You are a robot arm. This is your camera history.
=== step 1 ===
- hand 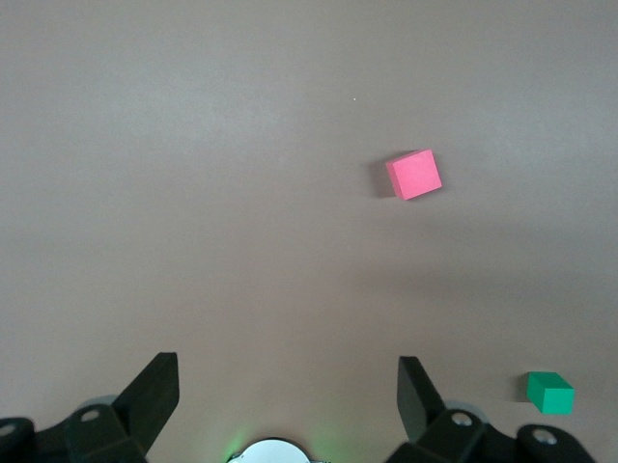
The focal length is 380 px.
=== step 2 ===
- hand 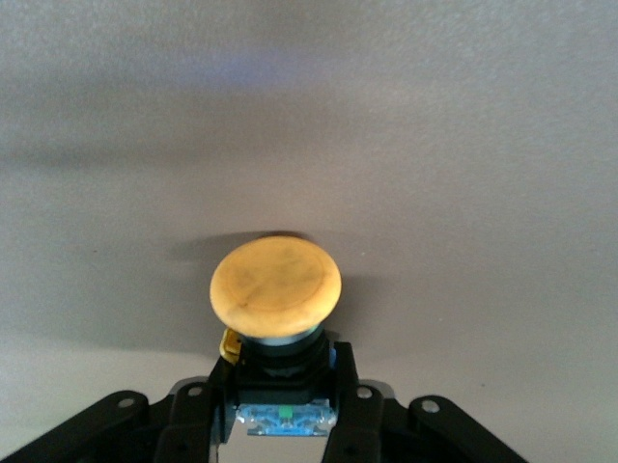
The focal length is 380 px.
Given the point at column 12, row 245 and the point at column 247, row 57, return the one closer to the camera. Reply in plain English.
Closer: the point at column 247, row 57
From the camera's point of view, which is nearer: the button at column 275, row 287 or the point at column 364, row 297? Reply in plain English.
The nearer one is the button at column 275, row 287.
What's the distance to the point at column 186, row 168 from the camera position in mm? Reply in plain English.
It's roughly 113 mm from the lens.
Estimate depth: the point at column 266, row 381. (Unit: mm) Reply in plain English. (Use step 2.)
127 mm or so.
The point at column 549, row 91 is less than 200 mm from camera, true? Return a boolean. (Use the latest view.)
true
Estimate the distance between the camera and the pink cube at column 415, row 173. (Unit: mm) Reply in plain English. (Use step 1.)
Looks like 554 mm.
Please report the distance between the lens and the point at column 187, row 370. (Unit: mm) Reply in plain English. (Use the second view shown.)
Estimated at 170 mm.
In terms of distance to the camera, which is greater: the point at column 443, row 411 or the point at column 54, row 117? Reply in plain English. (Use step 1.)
The point at column 54, row 117 is deeper.
